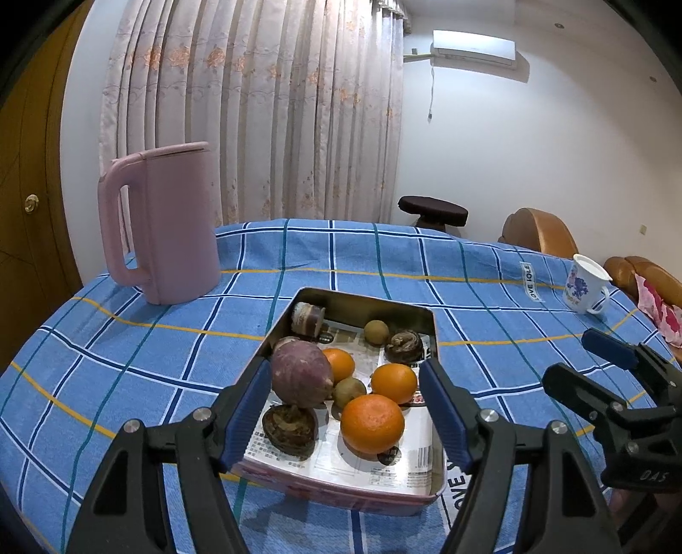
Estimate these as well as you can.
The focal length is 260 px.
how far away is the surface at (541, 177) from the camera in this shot about 183.0 cm
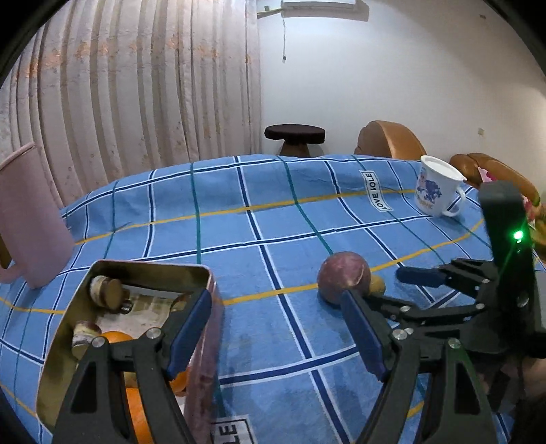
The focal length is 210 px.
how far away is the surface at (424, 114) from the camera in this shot about 174.2 cm
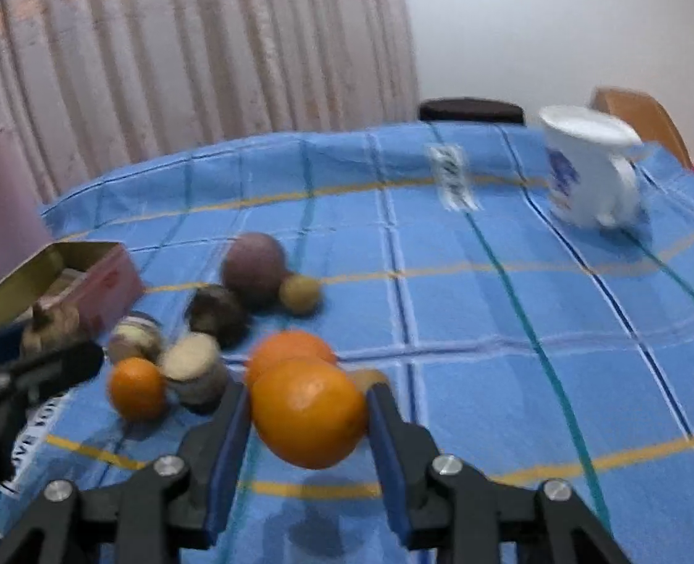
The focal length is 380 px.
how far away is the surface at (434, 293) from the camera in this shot about 24.3 cm
